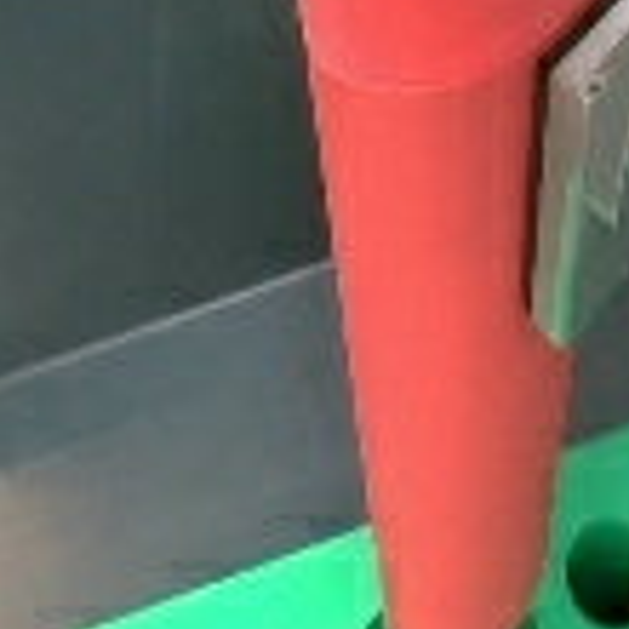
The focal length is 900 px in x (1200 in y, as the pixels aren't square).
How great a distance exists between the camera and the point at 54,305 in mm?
375

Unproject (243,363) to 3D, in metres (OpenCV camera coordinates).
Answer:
(-0.028, 0.015, 0.370)

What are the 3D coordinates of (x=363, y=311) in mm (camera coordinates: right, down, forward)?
(8, 0, 138)

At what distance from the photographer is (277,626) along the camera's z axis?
26.8 centimetres

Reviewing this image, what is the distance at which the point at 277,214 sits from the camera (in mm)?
368

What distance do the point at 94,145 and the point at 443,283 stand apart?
24.2 centimetres

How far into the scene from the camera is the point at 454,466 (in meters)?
0.153

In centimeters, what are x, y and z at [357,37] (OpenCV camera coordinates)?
(0.5, -2.5, 11.0)

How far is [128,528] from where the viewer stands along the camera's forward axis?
349 mm

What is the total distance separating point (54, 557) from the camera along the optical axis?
35.0 cm

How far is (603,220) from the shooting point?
0.379 feet

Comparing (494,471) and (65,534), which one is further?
(65,534)

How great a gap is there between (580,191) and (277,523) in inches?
9.55

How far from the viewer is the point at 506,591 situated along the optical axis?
0.613ft

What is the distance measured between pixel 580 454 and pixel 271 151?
0.152 metres

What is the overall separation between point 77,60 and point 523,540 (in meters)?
0.218

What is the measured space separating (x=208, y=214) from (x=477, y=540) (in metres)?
0.217

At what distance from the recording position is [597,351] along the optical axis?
341 mm

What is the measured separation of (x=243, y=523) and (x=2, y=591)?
0.302 feet

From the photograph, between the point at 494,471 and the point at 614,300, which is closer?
the point at 494,471
